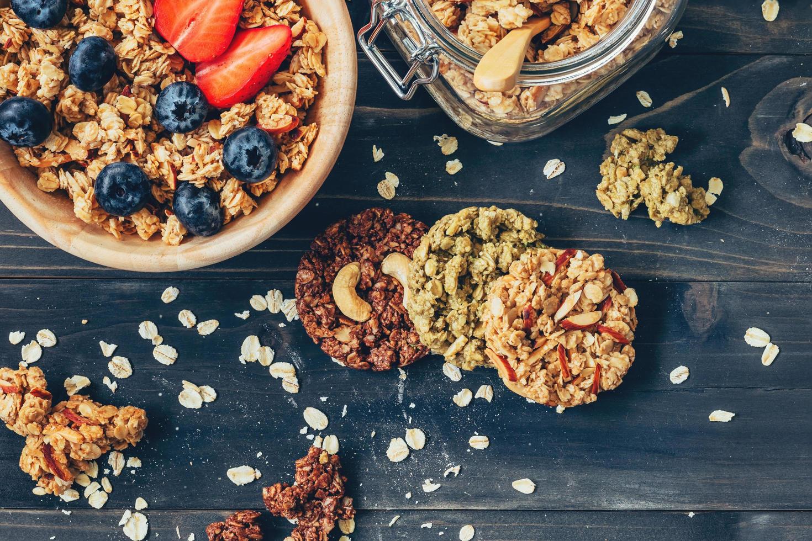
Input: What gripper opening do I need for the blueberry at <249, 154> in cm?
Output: 1.6 cm
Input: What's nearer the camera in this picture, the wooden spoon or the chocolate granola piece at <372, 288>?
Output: The wooden spoon
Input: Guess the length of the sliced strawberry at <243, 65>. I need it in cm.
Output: 3.2 cm
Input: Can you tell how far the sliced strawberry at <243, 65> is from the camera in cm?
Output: 30.7 cm
